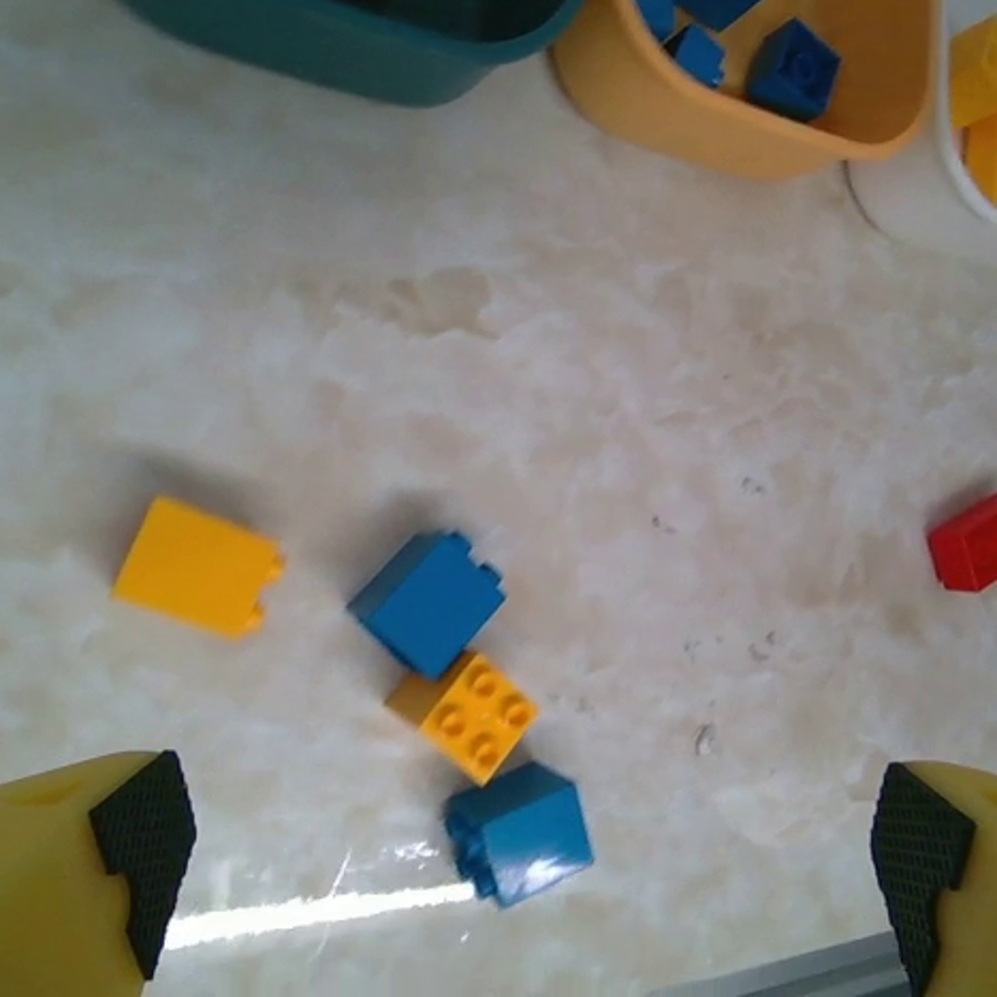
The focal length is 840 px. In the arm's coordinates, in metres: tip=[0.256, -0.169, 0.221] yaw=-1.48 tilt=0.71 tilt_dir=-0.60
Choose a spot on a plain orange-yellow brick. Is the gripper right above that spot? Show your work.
Plain orange-yellow brick: pixel (199, 566)
Spot straight below the gripper: (243, 640)
Gap right in the picture ~ -0.013 m
Gap up in the picture ~ 0.022 m
Picture right, in the arm's axes = (cos(yaw), sin(yaw)) = (cos(-1.48), sin(-1.48)) = (0.091, -0.996)
Picture up, in the arm's axes = (-sin(yaw), cos(yaw)) = (0.996, 0.091)
Move = gap right * picture right + gap up * picture up = -0.013 * (0.091, -0.996) + 0.022 * (0.996, 0.091) = (0.021, 0.015) m
Goal = tip + move = (0.256, -0.169) + (0.021, 0.015) = (0.277, -0.154) m
Length of the move = sqrt(0.021**2 + 0.015**2) = 0.026 m
Lined up (within 0.02 m)? 0.026 >= 0.02, so no
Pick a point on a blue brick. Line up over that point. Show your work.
Blue brick: pixel (430, 603)
Spot straight below the gripper: (243, 640)
Gap right in the picture ~ 0.059 m
Gap up in the picture ~ 0.010 m
Picture right, in the arm's axes = (cos(yaw), sin(yaw)) = (cos(-1.48), sin(-1.48)) = (0.091, -0.996)
Picture up, in the arm's axes = (-sin(yaw), cos(yaw)) = (0.996, 0.091)
Move = gap right * picture right + gap up * picture up = 0.059 * (0.091, -0.996) + 0.010 * (0.996, 0.091) = (0.015, -0.058) m
Goal = tip + move = (0.256, -0.169) + (0.015, -0.058) = (0.271, -0.227) m
Length of the move = sqrt(0.015**2 + (-0.058)**2) = 0.060 m
Lined up before the move (within 0.02 m)? 0.060 >= 0.02, so no
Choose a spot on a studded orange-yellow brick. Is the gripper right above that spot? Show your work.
Studded orange-yellow brick: pixel (475, 716)
Spot straight below the gripper: (243, 640)
Gap right in the picture ~ 0.072 m
Gap up in the picture ~ -0.027 m
Picture right, in the arm's axes = (cos(yaw), sin(yaw)) = (cos(-1.48), sin(-1.48)) = (0.091, -0.996)
Picture up, in the arm's axes = (-sin(yaw), cos(yaw)) = (0.996, 0.091)
Move = gap right * picture right + gap up * picture up = 0.072 * (0.091, -0.996) + (-0.027) * (0.996, 0.091) = (-0.020, -0.074) m
Goal = tip + move = (0.256, -0.169) + (-0.020, -0.074) = (0.236, -0.243) m
Length of the move = sqrt((-0.020)**2 + (-0.074)**2) = 0.077 m
Lined up (within 0.02 m)? 0.077 >= 0.02, so no
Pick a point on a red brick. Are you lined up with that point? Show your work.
Red brick: pixel (987, 539)
Spot straight below the gripper: (243, 640)
Gap right in the picture ~ 0.357 m
Gap up in the picture ~ 0.035 m
Picture right, in the arm's axes = (cos(yaw), sin(yaw)) = (cos(-1.48), sin(-1.48)) = (0.091, -0.996)
Picture up, in the arm's axes = (-sin(yaw), cos(yaw)) = (0.996, 0.091)
Move = gap right * picture right + gap up * picture up = 0.357 * (0.091, -0.996) + 0.035 * (0.996, 0.091) = (0.067, -0.352) m
Goal = tip + move = (0.256, -0.169) + (0.067, -0.352) = (0.323, -0.521) m
Length of the move = sqrt(0.067**2 + (-0.352)**2) = 0.358 m
Lined up (within 0.02 m)? 0.358 >= 0.02, so no
